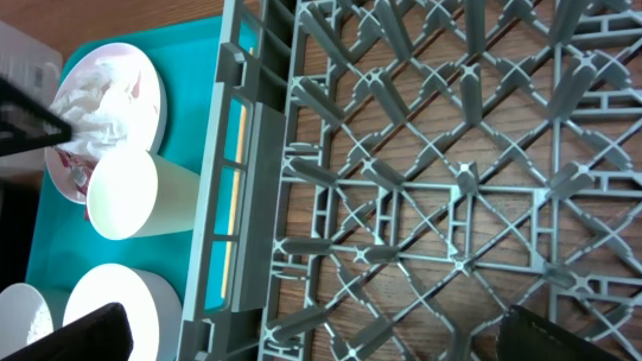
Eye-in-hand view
the spot at (211, 214) depth from viewpoint:
25 cm
distance camera to the spot at (303, 119):
34 cm
range the spot at (582, 273) to the spot at (37, 283):
54 cm
the spot at (84, 132) distance from viewpoint:
45 cm
the spot at (582, 273) camera distance:
24 cm
sensor-to-spot at (64, 321) distance:
35 cm
Distance (the spot at (303, 119), the spot at (64, 321)):
29 cm
farther one between the spot at (146, 309) and the spot at (37, 283):
The spot at (37, 283)
